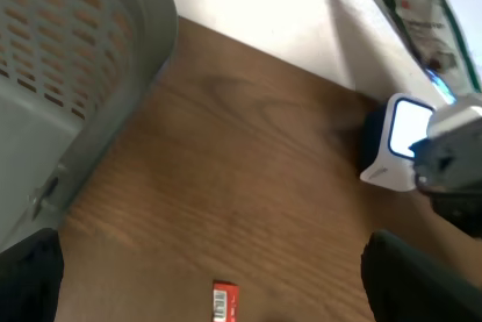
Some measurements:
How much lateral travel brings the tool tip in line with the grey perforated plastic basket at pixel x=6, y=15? Seen from the wrist camera, the grey perforated plastic basket at pixel x=6, y=15 is offset from the fingertips by 20.2 centimeters left.
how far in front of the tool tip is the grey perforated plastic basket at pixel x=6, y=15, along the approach The approach depth from the fingertips to the grey perforated plastic basket at pixel x=6, y=15 is about 30.8 centimeters.
